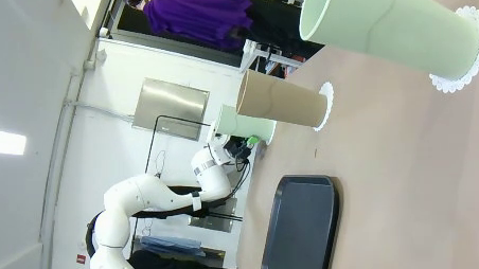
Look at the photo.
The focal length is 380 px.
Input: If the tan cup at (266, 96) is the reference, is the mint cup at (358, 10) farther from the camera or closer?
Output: Closer.
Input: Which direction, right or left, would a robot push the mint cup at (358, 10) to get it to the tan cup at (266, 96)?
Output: Left.
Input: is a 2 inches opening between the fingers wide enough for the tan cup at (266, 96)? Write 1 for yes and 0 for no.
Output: 0
